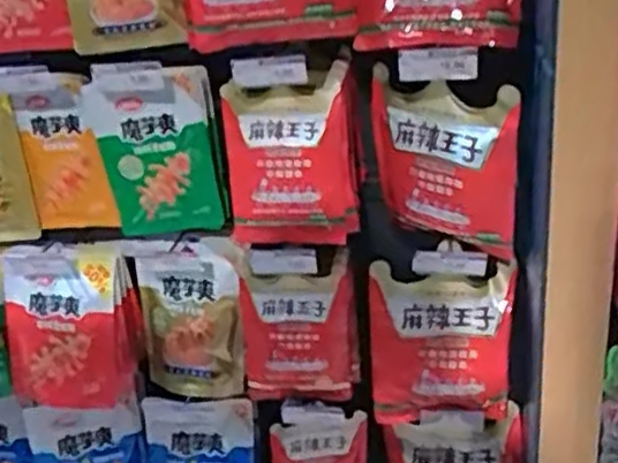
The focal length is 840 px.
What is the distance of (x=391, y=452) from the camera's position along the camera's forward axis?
1481mm

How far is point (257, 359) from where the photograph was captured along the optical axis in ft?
4.591

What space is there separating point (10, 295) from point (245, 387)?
1.409ft

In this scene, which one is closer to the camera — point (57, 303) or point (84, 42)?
point (84, 42)

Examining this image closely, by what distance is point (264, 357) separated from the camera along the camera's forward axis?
54.76 inches

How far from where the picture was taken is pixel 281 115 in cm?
122.9

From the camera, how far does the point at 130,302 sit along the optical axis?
1.438m

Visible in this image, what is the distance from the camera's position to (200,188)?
1.298 m

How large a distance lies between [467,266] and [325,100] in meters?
0.333

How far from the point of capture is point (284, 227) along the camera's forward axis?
127.4 cm

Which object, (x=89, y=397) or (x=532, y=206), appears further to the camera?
(x=89, y=397)

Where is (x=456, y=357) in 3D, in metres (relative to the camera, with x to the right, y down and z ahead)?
(0.237, 0.204, 1.358)

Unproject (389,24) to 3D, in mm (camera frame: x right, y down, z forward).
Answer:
(114, -295, 1199)

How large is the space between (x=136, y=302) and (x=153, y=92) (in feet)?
1.304

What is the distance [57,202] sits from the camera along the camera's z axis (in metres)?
1.331

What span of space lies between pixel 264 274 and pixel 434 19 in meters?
0.462

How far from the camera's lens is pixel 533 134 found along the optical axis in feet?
3.820

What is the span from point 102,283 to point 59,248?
9.5 cm

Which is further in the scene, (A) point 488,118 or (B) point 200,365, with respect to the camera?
(B) point 200,365

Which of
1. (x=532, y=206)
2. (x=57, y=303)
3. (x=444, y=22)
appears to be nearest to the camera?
(x=444, y=22)

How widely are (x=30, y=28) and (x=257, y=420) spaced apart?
730 millimetres

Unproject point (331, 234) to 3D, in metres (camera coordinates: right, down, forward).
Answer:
(0.034, 0.004, 1.276)

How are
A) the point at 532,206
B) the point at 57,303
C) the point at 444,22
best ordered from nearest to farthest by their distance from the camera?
the point at 444,22 → the point at 532,206 → the point at 57,303
